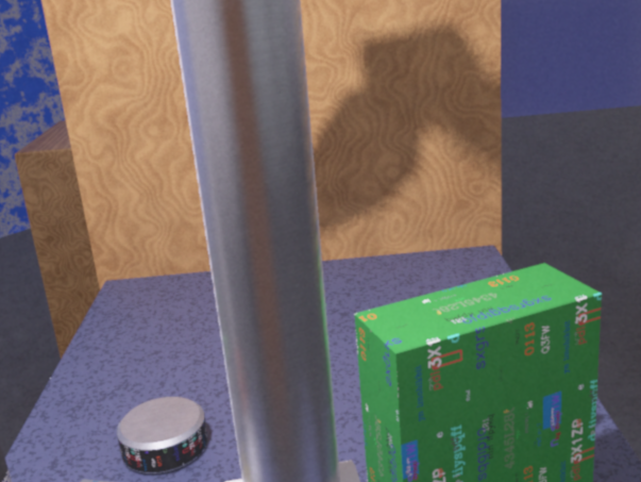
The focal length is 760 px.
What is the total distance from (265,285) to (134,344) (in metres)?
0.729

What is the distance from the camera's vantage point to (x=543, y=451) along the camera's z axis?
1.805 feet

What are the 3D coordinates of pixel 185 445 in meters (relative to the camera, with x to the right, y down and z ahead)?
(-0.128, 0.193, 0.724)

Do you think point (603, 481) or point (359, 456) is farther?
point (359, 456)

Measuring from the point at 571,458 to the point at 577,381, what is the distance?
6.5 centimetres

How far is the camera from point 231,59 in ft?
0.824

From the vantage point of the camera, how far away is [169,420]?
2.447 feet

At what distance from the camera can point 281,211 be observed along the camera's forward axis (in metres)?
0.277

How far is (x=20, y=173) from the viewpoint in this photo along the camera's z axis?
1782 millimetres

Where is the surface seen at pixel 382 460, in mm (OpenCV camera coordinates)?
(43, 154, 537)

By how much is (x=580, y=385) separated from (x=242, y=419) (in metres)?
0.313

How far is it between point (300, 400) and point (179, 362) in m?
0.635

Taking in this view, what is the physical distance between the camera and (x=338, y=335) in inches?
37.33

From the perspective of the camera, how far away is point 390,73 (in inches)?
42.31

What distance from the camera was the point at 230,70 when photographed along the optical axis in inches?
9.95
